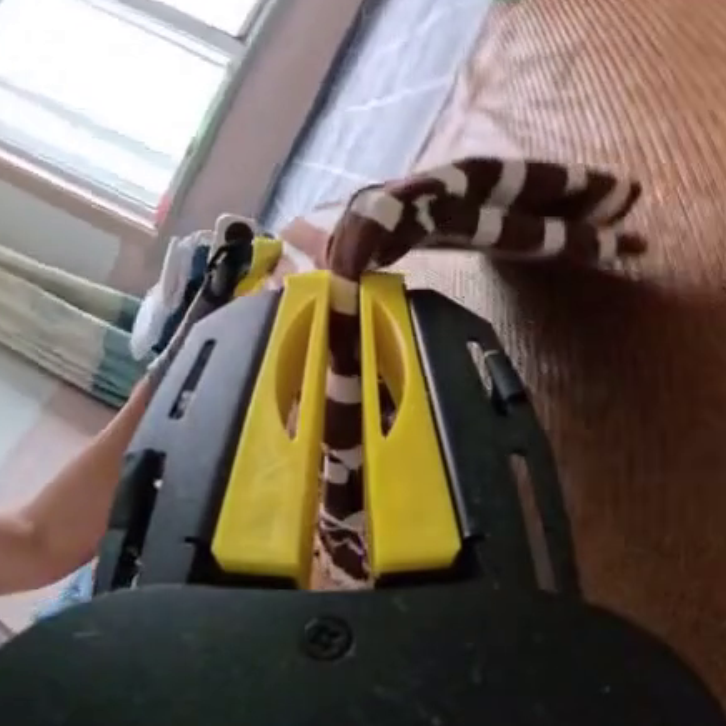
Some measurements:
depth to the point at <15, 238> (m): 2.0
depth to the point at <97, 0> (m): 1.8
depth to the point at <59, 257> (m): 2.1
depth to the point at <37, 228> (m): 2.0
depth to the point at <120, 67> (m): 2.0
